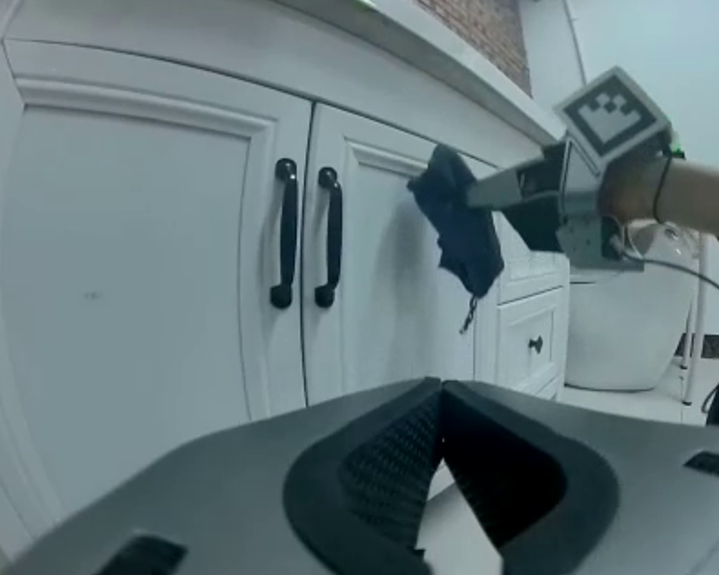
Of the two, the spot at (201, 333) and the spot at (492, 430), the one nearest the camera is the spot at (492, 430).
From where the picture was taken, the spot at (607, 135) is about 4.4 in away.
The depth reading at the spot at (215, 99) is 7.7 in.
